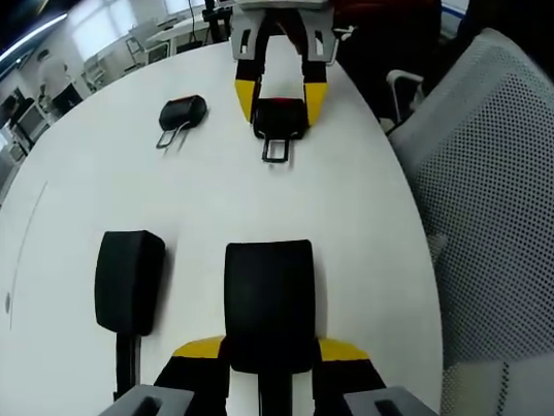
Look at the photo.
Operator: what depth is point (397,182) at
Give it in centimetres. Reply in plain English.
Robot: Estimated at 16.9 centimeters.
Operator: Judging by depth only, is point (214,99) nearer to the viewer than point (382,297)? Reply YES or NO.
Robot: NO
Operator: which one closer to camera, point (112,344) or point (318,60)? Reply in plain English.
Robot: Point (112,344).
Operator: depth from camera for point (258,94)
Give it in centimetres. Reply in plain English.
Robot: Somewhere near 20.5 centimeters.
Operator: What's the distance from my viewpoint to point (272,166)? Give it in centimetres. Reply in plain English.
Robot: Approximately 18.2 centimeters.
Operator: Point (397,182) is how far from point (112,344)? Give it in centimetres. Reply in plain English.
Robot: I'd say 27.0 centimeters.
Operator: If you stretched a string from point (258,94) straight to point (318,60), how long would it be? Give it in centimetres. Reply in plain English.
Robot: Around 7.1 centimeters.
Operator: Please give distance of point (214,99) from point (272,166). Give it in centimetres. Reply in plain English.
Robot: About 15.2 centimeters, straight-line.
